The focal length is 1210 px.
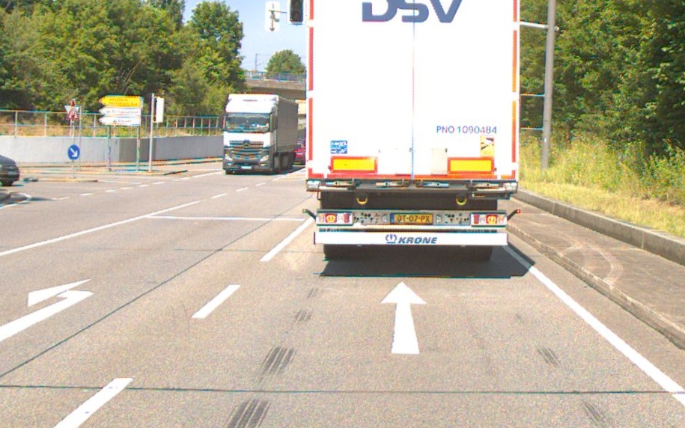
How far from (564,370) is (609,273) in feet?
19.6

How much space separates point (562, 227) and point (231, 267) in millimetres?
9390

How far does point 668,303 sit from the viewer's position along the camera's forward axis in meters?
11.5

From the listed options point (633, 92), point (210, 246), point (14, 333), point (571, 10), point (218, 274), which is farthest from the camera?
point (571, 10)

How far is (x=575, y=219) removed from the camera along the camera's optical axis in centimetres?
2519

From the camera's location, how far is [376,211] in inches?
672

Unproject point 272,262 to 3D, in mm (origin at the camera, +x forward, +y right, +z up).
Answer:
(17083, -974, -643)

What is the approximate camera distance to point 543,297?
1315cm

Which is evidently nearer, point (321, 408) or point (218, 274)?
point (321, 408)

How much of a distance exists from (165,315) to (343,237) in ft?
18.5

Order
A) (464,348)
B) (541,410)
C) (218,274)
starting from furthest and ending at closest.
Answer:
(218,274), (464,348), (541,410)

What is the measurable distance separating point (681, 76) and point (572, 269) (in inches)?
443

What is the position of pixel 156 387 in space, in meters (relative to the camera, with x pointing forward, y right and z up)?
(8.12, -1.22, -1.08)

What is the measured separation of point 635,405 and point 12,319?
6160 millimetres

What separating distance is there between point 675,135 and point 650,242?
9472 millimetres

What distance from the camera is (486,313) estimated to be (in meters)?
12.0

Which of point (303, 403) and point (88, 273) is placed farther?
point (88, 273)

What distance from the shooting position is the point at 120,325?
10816mm

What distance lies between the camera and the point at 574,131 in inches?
1881

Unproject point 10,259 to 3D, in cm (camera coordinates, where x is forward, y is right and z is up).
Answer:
(1728, -460, -59)

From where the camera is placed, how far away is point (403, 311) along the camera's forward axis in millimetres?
11971

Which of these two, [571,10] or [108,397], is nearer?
[108,397]

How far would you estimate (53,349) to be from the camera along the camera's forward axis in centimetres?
966
